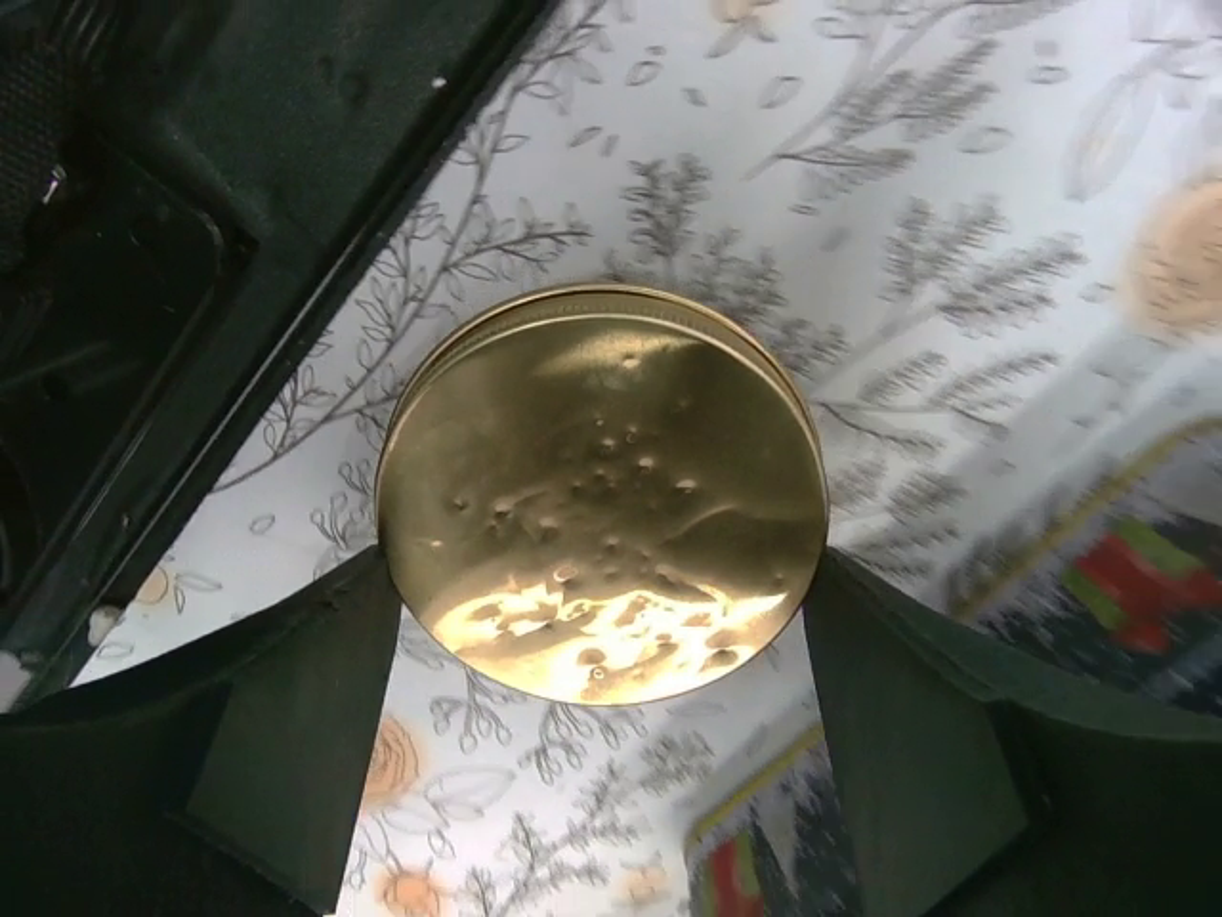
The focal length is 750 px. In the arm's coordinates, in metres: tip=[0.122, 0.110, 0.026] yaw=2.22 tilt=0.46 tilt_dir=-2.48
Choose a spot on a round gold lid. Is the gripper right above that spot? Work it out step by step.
Round gold lid: pixel (604, 507)
Where the gripper would land: (604, 563)
Gap right in the image ≈ 0.000 m
Gap up in the image ≈ 0.020 m
Image right, in the arm's axes = (cos(yaw), sin(yaw)) = (cos(2.22), sin(2.22)) = (-0.605, 0.797)
Image up, in the arm's axes = (-sin(yaw), cos(yaw)) = (-0.797, -0.605)
Move = gap right × image right + gap up × image up = 0.000 × (-0.605, 0.797) + 0.020 × (-0.797, -0.605) = (-0.016, -0.012) m
New position = tip + move = (0.122, 0.110) + (-0.016, -0.012) = (0.106, 0.098) m
Distance to move = √((-0.016)² + (-0.012)²) = 0.02000 m
Lined up (within 0.02 m)? 0.02000 ≥ 0.02, so no
